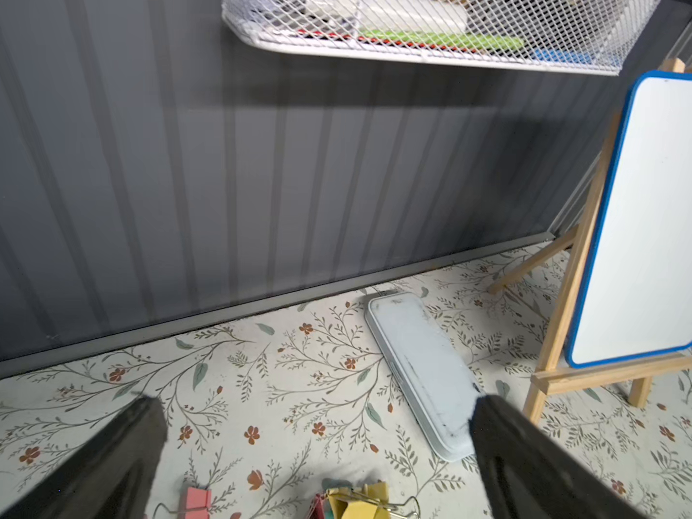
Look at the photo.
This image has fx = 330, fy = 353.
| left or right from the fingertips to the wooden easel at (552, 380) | Right. |
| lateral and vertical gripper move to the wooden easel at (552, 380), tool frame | Right: 26.0 cm, then down: 21.2 cm. |
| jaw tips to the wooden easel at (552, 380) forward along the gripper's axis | 18.4 cm. |
